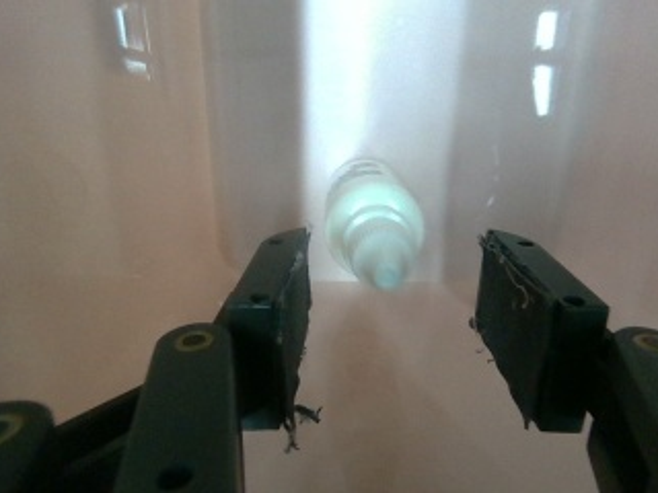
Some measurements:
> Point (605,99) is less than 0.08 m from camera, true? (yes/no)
No.
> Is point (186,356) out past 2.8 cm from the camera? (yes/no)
Yes.
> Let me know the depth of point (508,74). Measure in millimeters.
165 mm.
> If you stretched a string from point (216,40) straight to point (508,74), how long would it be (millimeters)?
109 mm.
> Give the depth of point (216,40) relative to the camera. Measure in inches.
6.4 in.
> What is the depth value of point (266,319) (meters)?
0.075 m.
